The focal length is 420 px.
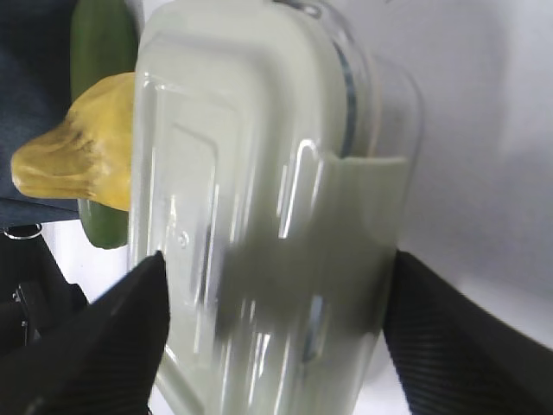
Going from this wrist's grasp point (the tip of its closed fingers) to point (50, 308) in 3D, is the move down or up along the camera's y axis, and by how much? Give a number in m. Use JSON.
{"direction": "down", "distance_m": 0.145}

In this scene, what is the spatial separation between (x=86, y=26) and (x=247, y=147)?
223 mm

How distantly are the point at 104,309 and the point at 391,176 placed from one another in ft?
0.220

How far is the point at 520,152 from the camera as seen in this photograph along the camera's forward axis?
11.0cm

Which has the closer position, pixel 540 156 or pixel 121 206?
pixel 540 156

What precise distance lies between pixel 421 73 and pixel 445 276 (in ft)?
0.204

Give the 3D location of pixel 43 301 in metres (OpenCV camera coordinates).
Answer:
(-0.343, 0.160, 0.625)

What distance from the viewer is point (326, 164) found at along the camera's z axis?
0.089 metres

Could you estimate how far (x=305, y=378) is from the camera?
0.106m

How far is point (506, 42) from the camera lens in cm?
11.0

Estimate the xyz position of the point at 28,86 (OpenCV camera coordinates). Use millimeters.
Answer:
(-173, -73, 297)

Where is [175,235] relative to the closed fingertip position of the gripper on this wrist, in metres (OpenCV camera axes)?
(-0.032, -0.011, 0.015)

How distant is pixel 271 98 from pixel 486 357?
64 mm

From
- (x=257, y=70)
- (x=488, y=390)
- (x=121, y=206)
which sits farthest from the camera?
(x=121, y=206)

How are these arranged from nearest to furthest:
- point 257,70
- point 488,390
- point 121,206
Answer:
point 488,390, point 257,70, point 121,206

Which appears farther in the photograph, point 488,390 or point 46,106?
point 46,106

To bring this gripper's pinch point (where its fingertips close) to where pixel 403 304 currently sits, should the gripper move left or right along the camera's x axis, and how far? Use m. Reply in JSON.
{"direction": "right", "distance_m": 0.032}

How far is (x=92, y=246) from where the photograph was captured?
0.428 metres

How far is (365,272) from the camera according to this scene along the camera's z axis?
10.3 centimetres

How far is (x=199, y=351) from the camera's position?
0.129m

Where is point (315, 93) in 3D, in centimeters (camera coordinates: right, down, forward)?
(0.8, -2.0, 8.8)

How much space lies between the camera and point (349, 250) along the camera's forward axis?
3.83 inches

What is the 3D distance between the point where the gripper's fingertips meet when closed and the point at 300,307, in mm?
23

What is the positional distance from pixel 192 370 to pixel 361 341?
0.186 ft

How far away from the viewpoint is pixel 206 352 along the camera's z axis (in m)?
0.125

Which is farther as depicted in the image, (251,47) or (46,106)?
(46,106)

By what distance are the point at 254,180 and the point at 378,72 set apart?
0.069 meters
